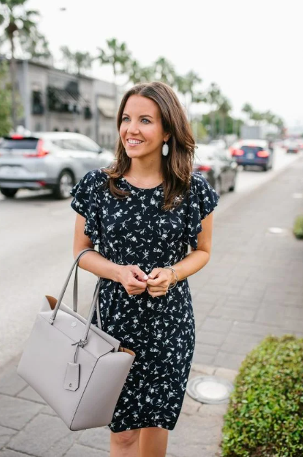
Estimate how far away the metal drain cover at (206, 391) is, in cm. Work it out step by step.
Opposite edges: (187, 384), (230, 395)
Physical size ≈ 30.8 cm
Size in the image = sqrt((230 - 187)^2 + (395 - 384)^2) = 44 px
Focal length ≈ 490 px
Distance from the camera = focal length * physical size / size in the image = 490 * 30.8 / 44 = 343.0 cm
